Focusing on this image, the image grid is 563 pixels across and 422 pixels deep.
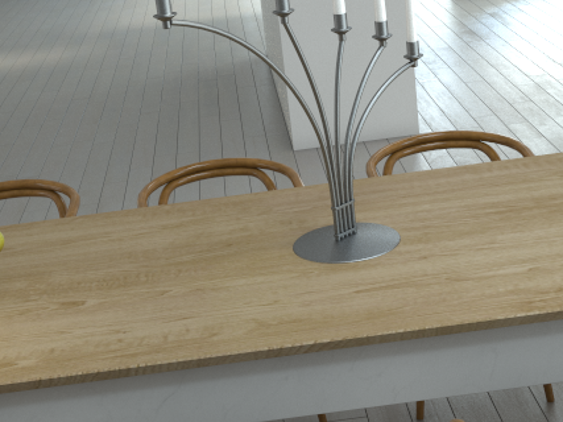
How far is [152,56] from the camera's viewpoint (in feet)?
31.2

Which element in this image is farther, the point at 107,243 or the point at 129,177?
the point at 129,177

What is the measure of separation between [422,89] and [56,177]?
95.1 inches

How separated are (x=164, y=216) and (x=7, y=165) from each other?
3916 mm

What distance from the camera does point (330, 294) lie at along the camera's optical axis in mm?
2585

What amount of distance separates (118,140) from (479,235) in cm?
459

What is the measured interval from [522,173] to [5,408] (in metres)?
1.56

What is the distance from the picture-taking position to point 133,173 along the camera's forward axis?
6.44 metres

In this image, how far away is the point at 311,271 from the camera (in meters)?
2.73

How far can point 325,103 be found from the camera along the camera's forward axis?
643 centimetres

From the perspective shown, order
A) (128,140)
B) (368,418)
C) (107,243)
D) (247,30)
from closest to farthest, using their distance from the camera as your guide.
(107,243)
(368,418)
(128,140)
(247,30)

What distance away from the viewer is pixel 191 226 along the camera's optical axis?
312 centimetres

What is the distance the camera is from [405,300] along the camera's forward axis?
251cm

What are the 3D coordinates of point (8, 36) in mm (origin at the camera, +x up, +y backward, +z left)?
(1679, -11256, 2627)

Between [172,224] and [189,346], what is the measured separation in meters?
0.77

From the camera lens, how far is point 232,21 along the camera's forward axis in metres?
10.6

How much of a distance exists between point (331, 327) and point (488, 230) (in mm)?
610

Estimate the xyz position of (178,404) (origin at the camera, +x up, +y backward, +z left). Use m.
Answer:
(-0.41, -2.44, 0.22)

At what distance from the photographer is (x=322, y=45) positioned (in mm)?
6321

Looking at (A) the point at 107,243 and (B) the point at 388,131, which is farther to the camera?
(B) the point at 388,131

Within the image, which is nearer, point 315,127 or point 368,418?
point 315,127

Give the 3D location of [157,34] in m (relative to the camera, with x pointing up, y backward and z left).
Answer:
(1.56, -10.37, 1.10)

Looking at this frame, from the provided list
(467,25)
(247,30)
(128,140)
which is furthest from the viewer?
(247,30)
